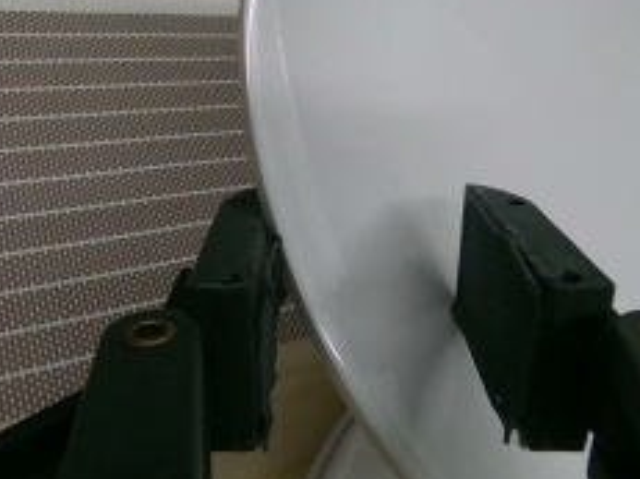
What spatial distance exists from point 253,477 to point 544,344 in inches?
5.70

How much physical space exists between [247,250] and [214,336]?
0.51 inches

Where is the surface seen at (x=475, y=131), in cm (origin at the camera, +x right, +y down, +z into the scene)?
(3.3, -2.3, 12.6)

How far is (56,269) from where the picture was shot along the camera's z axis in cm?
19.6

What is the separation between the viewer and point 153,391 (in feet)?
0.201

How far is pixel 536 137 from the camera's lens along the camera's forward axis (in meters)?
0.138

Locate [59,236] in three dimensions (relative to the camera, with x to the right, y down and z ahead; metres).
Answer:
(-0.087, -0.001, 0.201)

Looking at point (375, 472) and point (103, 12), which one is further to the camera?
point (103, 12)

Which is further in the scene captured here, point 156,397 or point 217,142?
point 217,142

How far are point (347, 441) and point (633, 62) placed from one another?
0.453 ft

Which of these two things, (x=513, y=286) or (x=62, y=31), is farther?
(x=62, y=31)

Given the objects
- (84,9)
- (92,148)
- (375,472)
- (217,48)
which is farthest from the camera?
(217,48)

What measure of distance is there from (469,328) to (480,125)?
52 millimetres

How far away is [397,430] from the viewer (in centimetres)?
8.7

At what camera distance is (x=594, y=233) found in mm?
139

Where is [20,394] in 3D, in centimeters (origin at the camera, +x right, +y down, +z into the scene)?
(-8.8, 4.5, 17.8)

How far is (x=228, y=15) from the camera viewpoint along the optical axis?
273 mm

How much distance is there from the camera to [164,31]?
10.01 inches

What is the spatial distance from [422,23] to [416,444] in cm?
8.2

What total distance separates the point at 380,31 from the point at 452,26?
0.076 feet

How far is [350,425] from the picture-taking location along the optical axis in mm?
193

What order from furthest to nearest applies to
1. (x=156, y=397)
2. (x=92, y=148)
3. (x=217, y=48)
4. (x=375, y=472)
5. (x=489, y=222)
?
(x=217, y=48)
(x=92, y=148)
(x=375, y=472)
(x=489, y=222)
(x=156, y=397)

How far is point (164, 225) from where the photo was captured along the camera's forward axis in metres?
0.218
